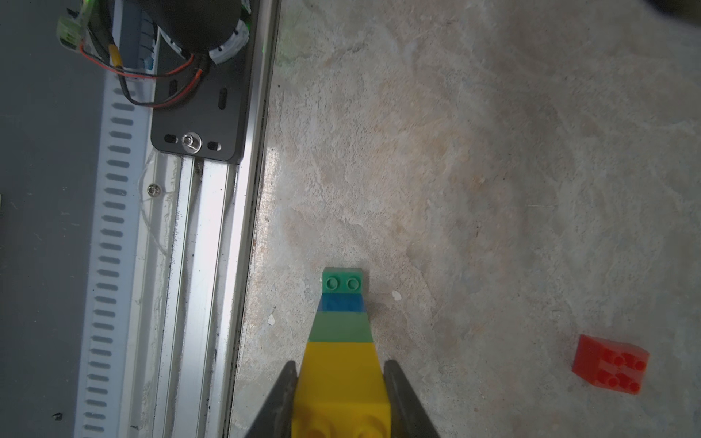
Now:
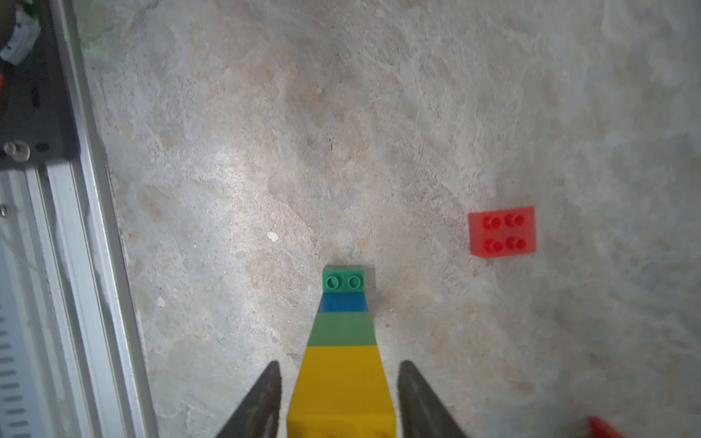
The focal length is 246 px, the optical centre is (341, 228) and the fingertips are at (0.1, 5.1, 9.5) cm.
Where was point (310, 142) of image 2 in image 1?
[459, 223]
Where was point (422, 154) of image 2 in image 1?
[556, 268]
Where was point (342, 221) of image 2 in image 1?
[465, 303]
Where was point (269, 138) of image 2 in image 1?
[422, 207]
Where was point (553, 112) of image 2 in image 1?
[683, 271]
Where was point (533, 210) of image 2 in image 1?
[648, 355]
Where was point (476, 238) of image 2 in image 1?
[583, 359]
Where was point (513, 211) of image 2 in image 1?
[627, 348]
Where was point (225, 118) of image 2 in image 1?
[388, 174]
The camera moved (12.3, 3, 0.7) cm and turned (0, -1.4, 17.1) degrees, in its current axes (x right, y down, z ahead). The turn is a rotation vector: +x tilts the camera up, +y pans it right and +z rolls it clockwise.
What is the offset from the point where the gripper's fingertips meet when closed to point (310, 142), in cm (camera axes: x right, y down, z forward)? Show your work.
Match in image 1: (459, 223)
Lens distortion: small
Corrected for the turn = (459, 223) rotated by (0, 1.4, -17.1) degrees = (460, 187)
Parallax in x = 460 - 310 = 150 px
Pixels from centre = 460 - 341 = 119 px
Depth = (focal length * move right - pixels from centre * move ahead) / parallax = (246 * 12.3 - 119 * 0.7) / 150 = (3025.8 - 83.3) / 150 = 2942.5 / 150 = 19.6 cm
Right of the camera ≈ -2.5 cm
Down from the camera ≈ -6.4 cm
From the fingertips = (right, down, depth) - fingertips = (-2.5, -6.4, 19.6) - (0.1, 5.1, 9.5) = (-2.6, -11.5, 10.1) cm
Between the fingers? no
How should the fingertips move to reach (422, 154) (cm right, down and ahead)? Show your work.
Match in image 1: (556, 268)
Lens distortion: small
Corrected for the turn = (556, 268) rotated by (0, 1.4, -17.1) degrees = (569, 202)
Parallax in x = 569 - 422 = 147 px
Pixels from centre = 569 - 341 = 228 px
Depth = (focal length * move right - pixels from centre * move ahead) / parallax = (246 * 12.3 - 228 * 0.7) / 147 = (3025.8 - 159.6) / 147 = 2866.2 / 147 = 19.5 cm
Right of the camera ≈ 6.4 cm
Down from the camera ≈ -5.5 cm
From the fingertips = (right, down, depth) - fingertips = (6.4, -5.5, 19.5) - (0.1, 5.1, 9.5) = (6.3, -10.6, 10.0) cm
Between the fingers? no
